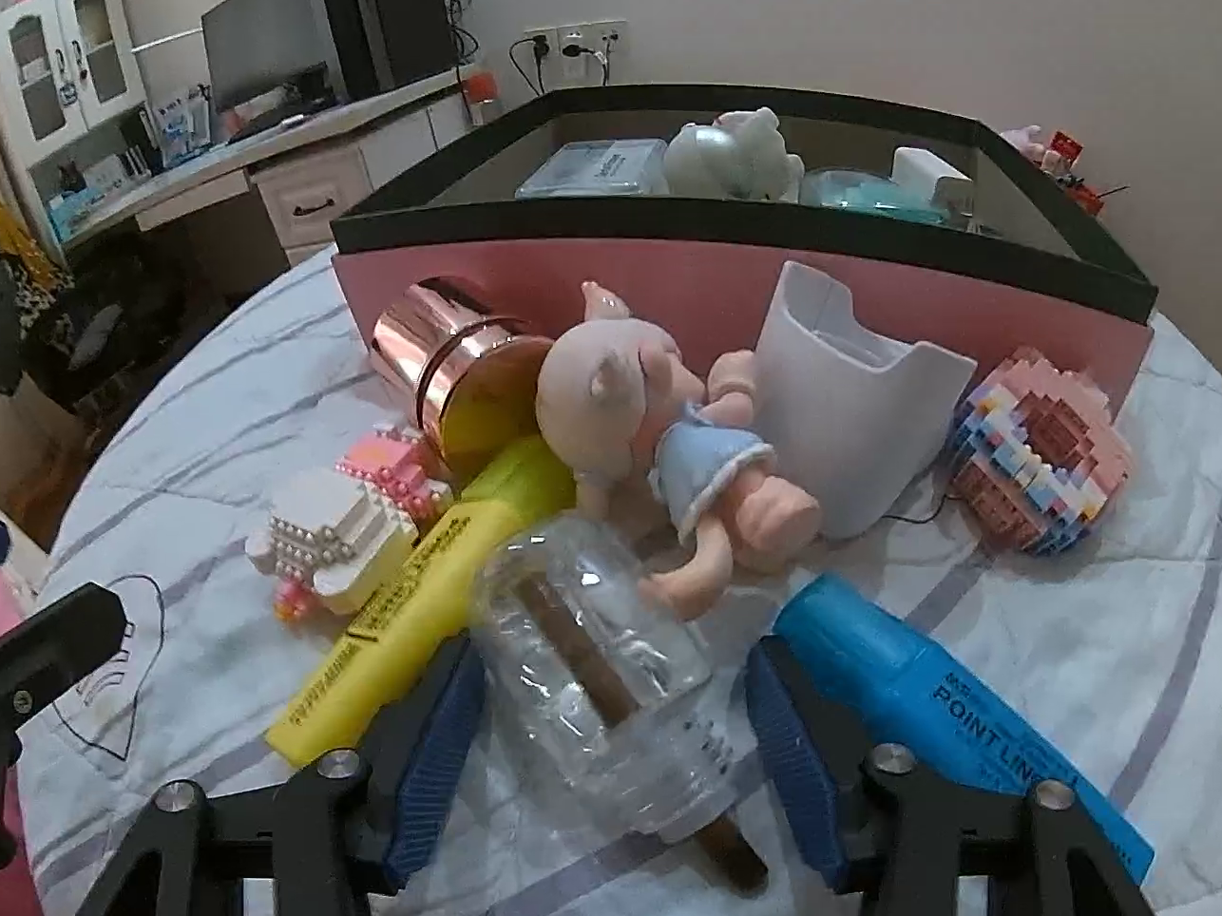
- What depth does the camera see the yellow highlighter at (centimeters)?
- 10.2 cm
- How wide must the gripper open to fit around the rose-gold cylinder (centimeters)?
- 3.7 cm
